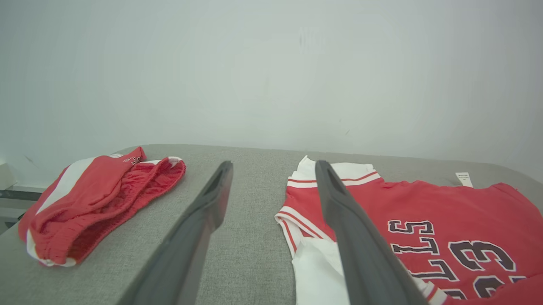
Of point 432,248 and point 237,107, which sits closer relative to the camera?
point 432,248

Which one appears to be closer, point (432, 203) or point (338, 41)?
point (432, 203)

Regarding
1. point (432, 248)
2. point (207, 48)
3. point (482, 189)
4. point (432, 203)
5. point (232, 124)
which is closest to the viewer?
point (432, 248)

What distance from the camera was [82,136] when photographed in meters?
0.615

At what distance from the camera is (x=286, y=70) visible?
564 mm

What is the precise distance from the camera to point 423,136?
664 mm

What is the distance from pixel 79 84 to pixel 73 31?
137 mm

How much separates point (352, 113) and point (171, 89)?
1.752 feet

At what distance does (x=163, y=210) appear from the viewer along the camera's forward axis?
0.275 m

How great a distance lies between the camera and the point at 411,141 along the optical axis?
67.0 centimetres

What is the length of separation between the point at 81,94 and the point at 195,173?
508mm

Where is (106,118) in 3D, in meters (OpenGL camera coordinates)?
(-0.495, 0.127, -0.597)

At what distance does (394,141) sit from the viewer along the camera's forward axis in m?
0.667

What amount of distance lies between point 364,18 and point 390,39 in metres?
0.094

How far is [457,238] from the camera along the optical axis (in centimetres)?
26.3

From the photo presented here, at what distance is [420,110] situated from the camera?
24.70 inches

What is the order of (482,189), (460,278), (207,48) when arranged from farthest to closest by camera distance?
(207,48) > (482,189) > (460,278)

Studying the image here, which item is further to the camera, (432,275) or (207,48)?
(207,48)

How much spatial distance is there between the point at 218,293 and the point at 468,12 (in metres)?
0.854

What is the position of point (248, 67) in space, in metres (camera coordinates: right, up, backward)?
(-0.063, 0.255, -0.558)

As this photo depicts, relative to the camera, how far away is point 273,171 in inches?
14.81

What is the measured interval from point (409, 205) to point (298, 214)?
0.596 ft

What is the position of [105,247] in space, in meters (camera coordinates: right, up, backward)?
(-0.187, -0.097, -0.222)
